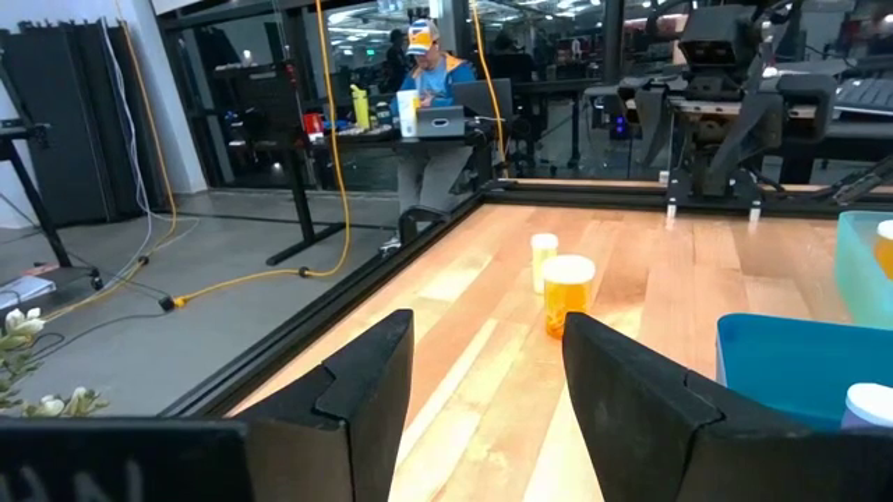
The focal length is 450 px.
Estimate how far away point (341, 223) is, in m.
3.487
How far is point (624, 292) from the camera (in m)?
0.475
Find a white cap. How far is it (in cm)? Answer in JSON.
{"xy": [568, 268], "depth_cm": 39.0}
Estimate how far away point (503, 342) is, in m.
0.409
